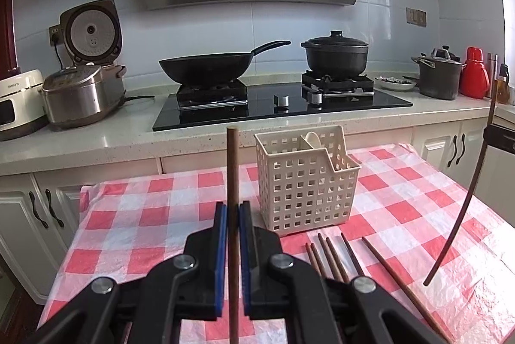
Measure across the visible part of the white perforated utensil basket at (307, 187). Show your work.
Physical span ≈ 16.2 cm
Edges: (302, 128), (315, 228)
Span in the image = √((315 − 302)² + (228 − 128)²) = 101 px
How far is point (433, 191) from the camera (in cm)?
44.5
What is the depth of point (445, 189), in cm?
43.9
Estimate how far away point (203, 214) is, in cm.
47.3
